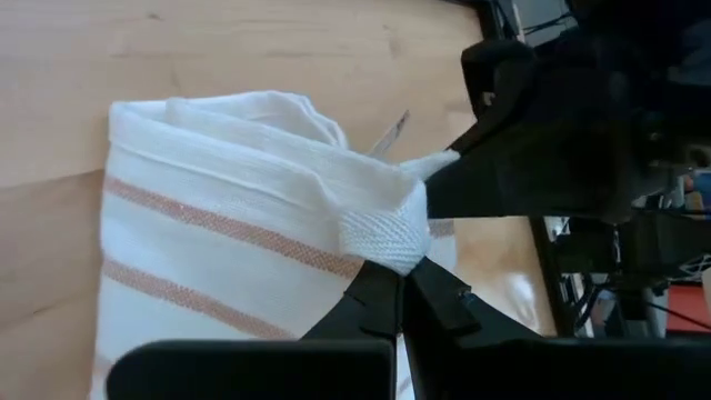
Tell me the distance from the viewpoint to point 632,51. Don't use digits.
Thirteen centimetres.
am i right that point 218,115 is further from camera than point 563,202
Yes.
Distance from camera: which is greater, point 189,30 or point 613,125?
Point 189,30.
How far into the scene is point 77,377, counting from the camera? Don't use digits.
Thirteen centimetres.
